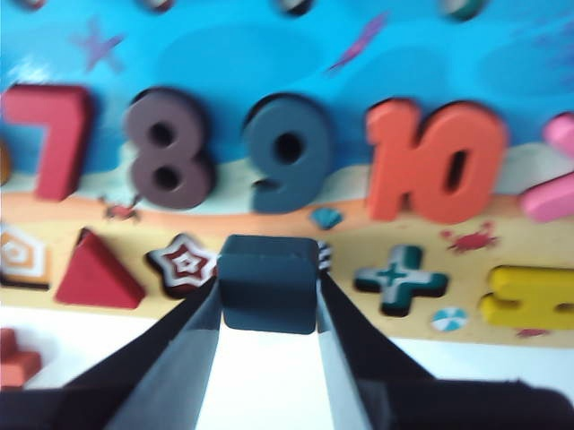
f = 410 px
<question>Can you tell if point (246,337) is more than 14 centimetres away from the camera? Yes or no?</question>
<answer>Yes</answer>
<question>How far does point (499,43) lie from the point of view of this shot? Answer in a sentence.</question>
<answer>Point (499,43) lies at roughly 11.2 centimetres from the camera.</answer>
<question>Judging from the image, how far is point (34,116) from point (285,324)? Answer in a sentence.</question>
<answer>The direct distance between point (34,116) and point (285,324) works out to 10.5 centimetres.</answer>
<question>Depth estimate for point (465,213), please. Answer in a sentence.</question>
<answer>The depth of point (465,213) is 13.2 centimetres.</answer>
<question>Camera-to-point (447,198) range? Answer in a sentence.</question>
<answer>By my estimate, point (447,198) is 13.0 centimetres from the camera.</answer>
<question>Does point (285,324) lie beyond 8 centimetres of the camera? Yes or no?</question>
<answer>Yes</answer>
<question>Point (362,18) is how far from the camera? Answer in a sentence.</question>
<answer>The z-distance from the camera to point (362,18) is 11.2 centimetres.</answer>
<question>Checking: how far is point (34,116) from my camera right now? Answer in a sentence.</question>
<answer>From the viewpoint of this photo, point (34,116) is 12.9 centimetres away.</answer>
